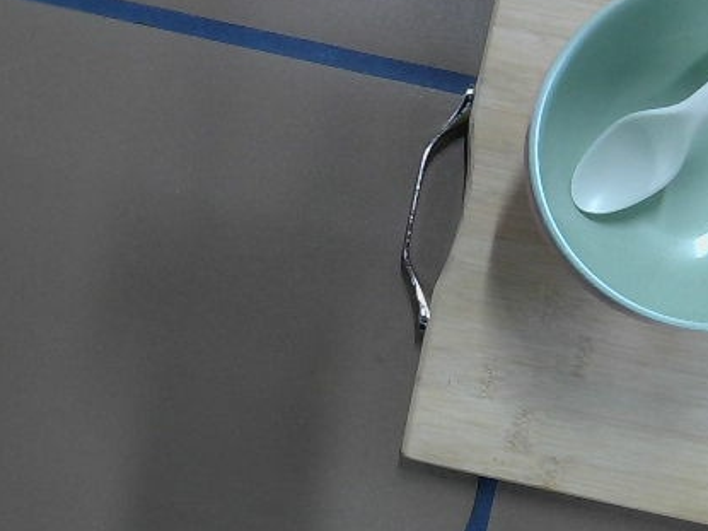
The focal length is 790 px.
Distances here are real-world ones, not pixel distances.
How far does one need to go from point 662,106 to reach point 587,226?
6.3 centimetres

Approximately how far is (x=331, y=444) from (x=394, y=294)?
7.7cm

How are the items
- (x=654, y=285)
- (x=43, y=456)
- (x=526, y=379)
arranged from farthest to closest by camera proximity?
(x=43, y=456), (x=526, y=379), (x=654, y=285)

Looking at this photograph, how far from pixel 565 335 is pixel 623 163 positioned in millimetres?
82

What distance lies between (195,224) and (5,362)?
4.41 inches

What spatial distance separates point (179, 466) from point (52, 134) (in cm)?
17.1

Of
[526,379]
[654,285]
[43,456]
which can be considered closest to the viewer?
[654,285]

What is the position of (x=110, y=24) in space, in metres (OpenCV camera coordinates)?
(-0.118, -0.116, 0.391)

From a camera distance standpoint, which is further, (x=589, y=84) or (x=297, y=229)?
(x=297, y=229)

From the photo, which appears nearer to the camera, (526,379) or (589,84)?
(589,84)

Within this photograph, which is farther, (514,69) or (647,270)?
(514,69)

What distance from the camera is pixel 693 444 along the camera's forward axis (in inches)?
13.84

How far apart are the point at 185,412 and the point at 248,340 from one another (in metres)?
0.045

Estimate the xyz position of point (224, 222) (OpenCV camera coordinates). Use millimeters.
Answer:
(-62, -20, 382)

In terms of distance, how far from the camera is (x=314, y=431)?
373 millimetres

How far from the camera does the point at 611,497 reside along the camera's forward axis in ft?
1.157

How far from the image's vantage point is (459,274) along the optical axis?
1.183 ft

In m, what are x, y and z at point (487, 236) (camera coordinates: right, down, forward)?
(0.061, -0.013, 0.361)

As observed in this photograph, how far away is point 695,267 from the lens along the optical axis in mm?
326

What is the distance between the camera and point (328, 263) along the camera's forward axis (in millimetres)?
377

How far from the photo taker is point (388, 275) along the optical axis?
1.230 ft

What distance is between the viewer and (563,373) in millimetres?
356

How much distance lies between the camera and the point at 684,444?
352mm
